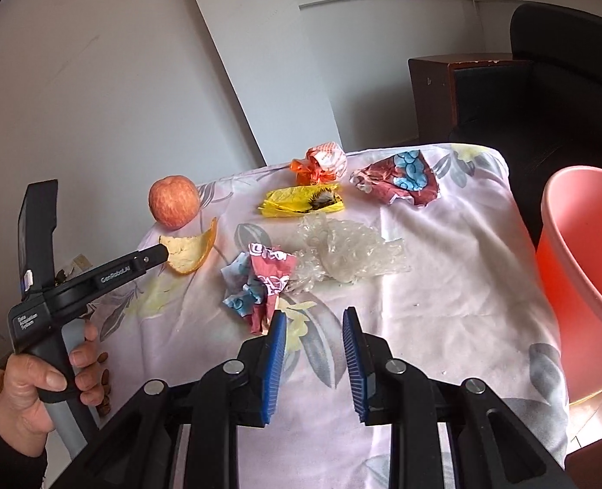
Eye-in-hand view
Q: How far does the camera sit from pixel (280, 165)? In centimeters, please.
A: 37.5cm
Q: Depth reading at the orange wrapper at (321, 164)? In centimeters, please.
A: 28.3cm
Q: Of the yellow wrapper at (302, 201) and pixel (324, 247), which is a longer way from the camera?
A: the yellow wrapper at (302, 201)
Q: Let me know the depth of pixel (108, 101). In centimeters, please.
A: 66.8cm
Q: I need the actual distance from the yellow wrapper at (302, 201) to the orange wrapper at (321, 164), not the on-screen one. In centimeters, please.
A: 4.6cm
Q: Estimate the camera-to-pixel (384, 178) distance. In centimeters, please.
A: 26.1cm
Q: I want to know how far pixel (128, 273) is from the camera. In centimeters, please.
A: 17.2cm
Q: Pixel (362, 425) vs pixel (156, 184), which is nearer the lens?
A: pixel (362, 425)
